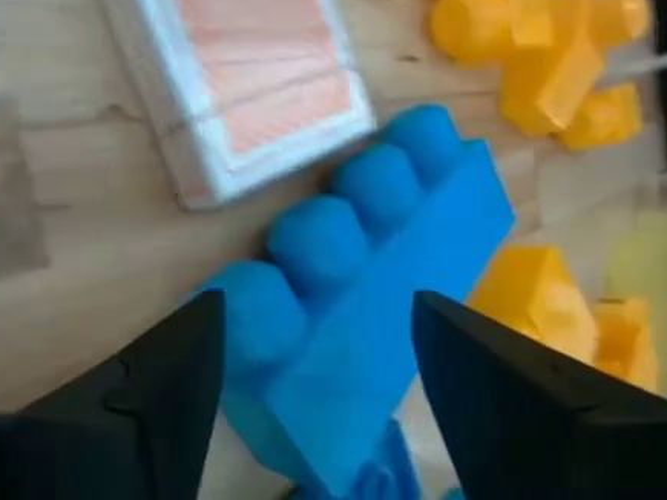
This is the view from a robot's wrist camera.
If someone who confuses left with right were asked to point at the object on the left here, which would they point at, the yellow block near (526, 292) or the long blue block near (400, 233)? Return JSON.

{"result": "the yellow block"}

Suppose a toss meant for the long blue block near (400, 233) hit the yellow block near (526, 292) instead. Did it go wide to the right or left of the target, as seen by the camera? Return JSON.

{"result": "right"}

